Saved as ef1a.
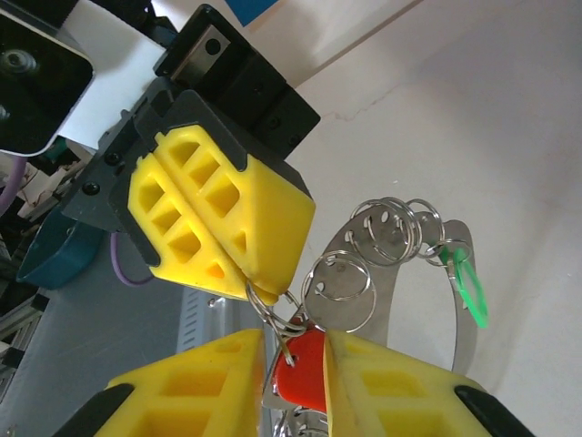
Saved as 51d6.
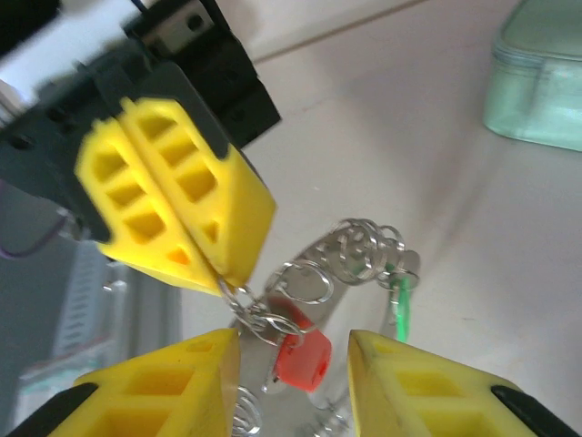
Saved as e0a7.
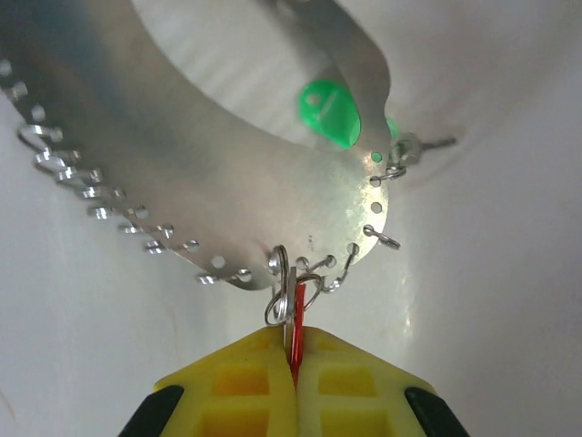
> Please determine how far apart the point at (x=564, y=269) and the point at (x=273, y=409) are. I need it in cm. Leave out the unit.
18.2
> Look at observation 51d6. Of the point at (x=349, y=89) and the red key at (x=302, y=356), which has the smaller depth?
red key at (x=302, y=356)
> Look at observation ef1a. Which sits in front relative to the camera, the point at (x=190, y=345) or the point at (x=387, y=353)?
point at (x=387, y=353)
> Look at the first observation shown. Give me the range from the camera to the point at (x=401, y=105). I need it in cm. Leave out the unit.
44.6
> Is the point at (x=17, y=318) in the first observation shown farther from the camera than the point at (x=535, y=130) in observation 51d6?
Yes
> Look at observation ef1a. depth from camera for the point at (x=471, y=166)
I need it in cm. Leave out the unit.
32.8
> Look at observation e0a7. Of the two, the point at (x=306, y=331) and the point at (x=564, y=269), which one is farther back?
point at (x=564, y=269)
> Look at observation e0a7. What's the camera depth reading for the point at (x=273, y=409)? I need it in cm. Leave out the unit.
5.7
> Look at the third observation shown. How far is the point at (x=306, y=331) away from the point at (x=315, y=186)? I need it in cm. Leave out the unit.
7.3
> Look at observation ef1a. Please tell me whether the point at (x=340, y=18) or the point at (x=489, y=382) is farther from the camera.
point at (x=340, y=18)
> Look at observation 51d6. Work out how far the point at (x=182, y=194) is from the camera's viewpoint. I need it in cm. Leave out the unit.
10.4
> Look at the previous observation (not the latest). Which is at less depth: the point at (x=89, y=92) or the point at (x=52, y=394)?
point at (x=89, y=92)
